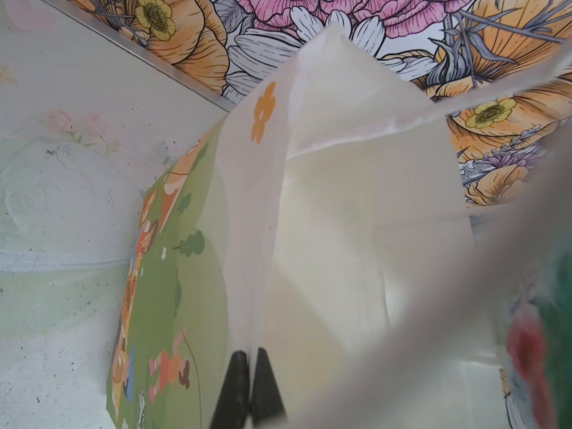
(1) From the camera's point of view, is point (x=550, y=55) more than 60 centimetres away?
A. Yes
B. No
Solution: B
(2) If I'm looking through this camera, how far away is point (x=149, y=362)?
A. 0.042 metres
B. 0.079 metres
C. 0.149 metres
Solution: C
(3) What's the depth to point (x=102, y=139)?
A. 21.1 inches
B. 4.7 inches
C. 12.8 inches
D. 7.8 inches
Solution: C
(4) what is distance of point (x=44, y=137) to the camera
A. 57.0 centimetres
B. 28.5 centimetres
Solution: B
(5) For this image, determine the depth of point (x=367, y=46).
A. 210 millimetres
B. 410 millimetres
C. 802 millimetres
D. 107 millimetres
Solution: B
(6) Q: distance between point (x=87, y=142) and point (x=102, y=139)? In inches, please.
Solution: 0.7 inches.
